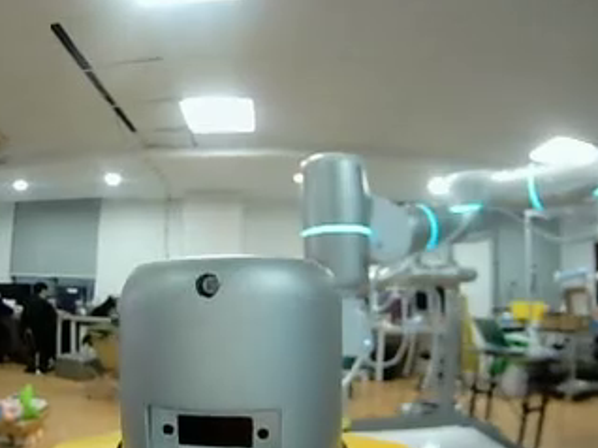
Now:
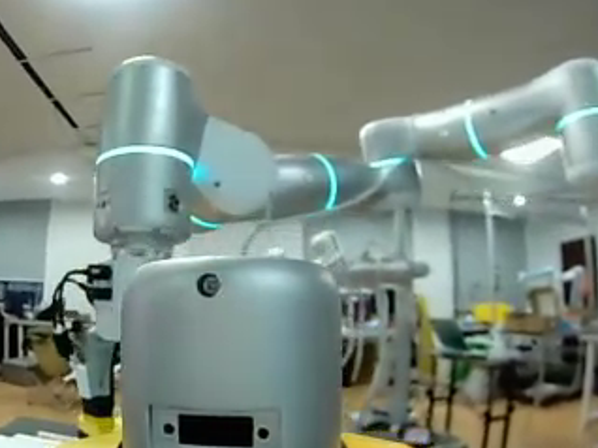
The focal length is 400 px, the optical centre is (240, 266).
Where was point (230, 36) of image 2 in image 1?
[291, 51]
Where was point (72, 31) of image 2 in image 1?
[138, 43]
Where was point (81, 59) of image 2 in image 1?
[146, 68]
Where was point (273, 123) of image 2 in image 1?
[326, 128]
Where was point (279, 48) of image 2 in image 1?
[336, 61]
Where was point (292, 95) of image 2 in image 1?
[345, 103]
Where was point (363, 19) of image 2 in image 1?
[416, 37]
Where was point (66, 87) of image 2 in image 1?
[129, 94]
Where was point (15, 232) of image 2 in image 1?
[65, 230]
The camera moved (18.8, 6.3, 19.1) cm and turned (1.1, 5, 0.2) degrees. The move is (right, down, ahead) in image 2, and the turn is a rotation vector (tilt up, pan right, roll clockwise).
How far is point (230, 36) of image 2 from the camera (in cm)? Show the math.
Same point in image 1: (291, 51)
Lens distortion: too large to triangulate
Estimated depth ≈ 223.0 cm
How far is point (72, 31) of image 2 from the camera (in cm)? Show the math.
Same point in image 1: (138, 43)
Lens distortion: too large to triangulate
Estimated depth ≈ 201.9 cm
